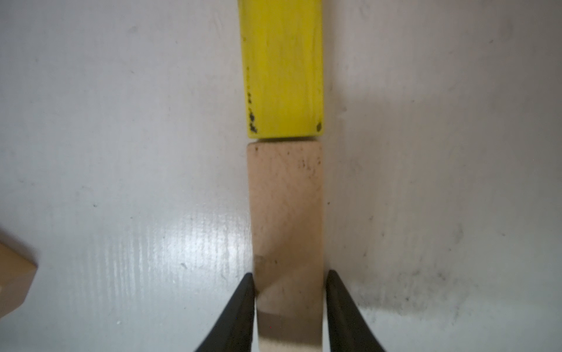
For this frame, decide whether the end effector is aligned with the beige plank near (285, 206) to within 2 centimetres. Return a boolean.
false
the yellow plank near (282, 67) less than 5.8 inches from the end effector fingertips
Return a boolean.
true
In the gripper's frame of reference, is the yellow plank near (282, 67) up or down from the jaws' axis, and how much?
up by 8.8 centimetres
